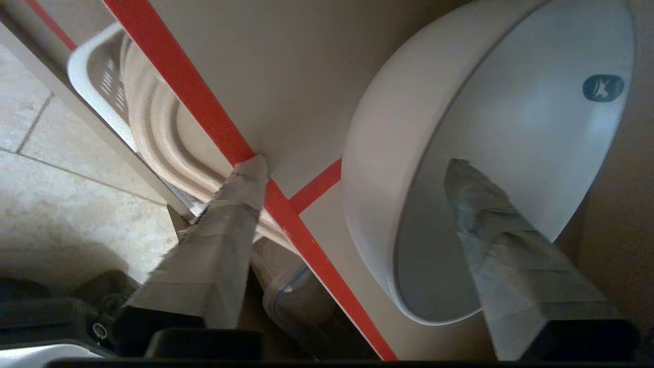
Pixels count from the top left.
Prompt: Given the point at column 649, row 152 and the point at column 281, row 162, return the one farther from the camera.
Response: Probably the point at column 649, row 152.

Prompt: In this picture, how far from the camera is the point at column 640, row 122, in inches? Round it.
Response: The point at column 640, row 122 sits about 10 in away.

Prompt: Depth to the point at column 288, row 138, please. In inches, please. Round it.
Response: Estimated at 6 in.

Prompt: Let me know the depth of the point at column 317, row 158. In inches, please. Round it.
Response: Approximately 6 in.

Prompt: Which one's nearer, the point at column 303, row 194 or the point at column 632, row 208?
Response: That's the point at column 303, row 194.

